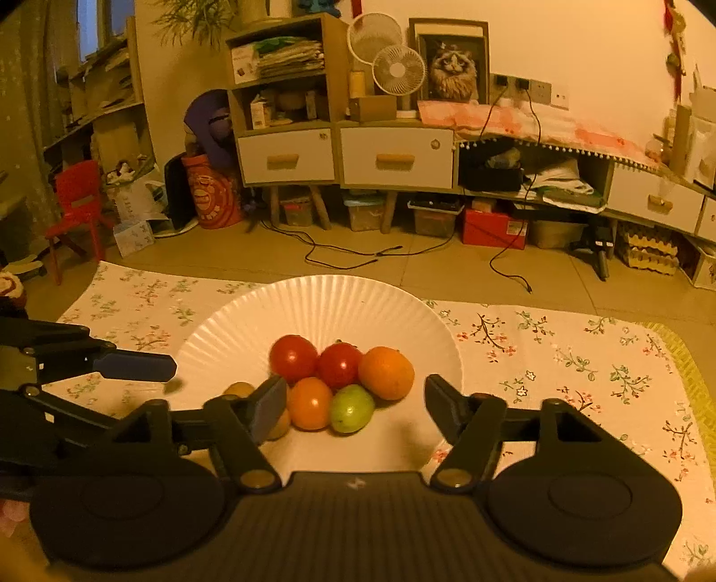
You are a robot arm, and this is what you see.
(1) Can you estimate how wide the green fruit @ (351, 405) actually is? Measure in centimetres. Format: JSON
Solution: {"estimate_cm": 2.7}
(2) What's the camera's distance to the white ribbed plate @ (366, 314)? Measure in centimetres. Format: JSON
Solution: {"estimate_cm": 27.6}
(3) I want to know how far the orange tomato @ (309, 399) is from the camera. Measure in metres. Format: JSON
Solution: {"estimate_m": 0.208}
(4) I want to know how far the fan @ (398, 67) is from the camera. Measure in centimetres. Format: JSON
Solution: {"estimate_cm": 89.1}
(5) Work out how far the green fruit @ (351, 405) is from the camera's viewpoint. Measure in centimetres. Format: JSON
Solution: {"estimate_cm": 19.7}
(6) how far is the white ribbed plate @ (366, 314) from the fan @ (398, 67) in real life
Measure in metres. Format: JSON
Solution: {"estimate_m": 1.008}
